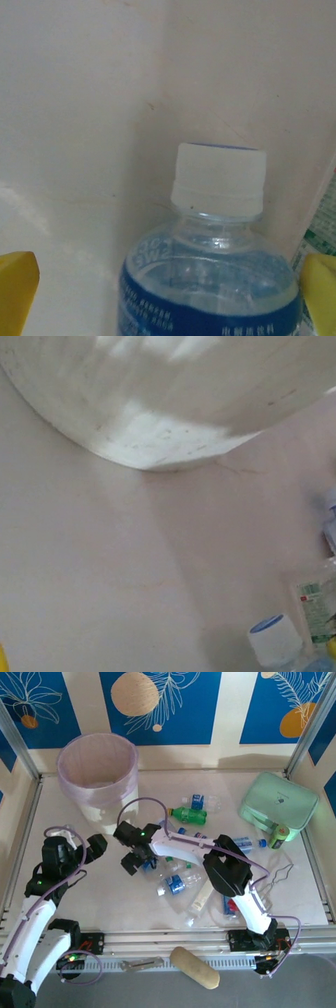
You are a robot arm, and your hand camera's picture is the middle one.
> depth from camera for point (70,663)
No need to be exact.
About 0.24 metres.
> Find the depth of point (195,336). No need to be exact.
It's about 0.18 metres away.
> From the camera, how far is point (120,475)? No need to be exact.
It's 0.30 metres away.
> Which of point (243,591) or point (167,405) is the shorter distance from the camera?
point (167,405)
